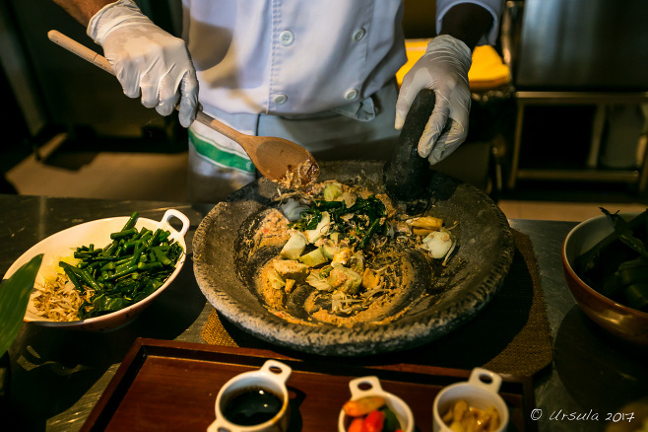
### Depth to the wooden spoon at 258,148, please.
83.1 centimetres

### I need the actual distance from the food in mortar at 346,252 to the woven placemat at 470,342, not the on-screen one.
17.7 centimetres

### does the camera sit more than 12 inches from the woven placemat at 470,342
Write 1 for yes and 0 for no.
1

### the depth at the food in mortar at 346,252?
78.0 centimetres

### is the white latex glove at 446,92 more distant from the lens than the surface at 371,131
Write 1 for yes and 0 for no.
0

